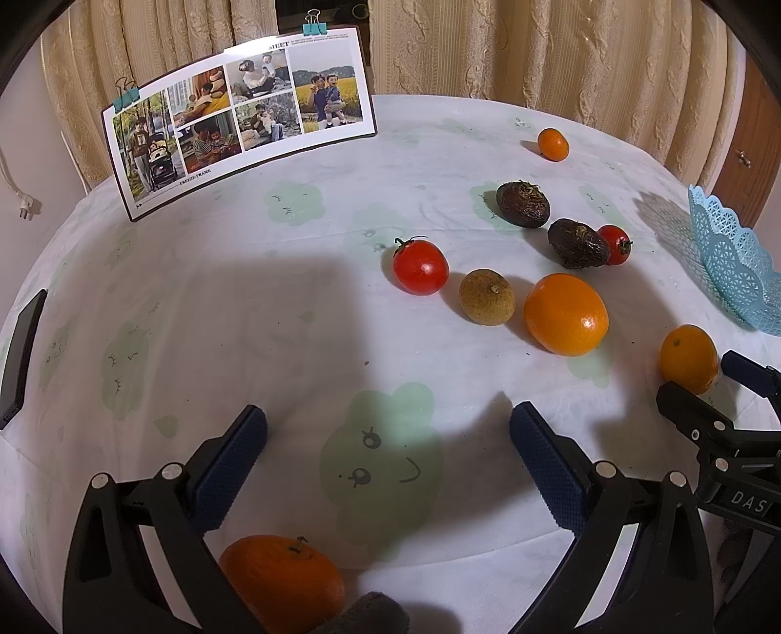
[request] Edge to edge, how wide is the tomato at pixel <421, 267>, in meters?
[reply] 0.03m
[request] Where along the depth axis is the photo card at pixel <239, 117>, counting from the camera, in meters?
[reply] 0.22m
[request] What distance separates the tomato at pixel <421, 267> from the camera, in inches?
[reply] 5in
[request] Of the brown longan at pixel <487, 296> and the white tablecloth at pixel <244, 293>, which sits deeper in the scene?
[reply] The white tablecloth
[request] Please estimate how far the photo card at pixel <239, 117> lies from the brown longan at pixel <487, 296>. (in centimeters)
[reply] 29cm
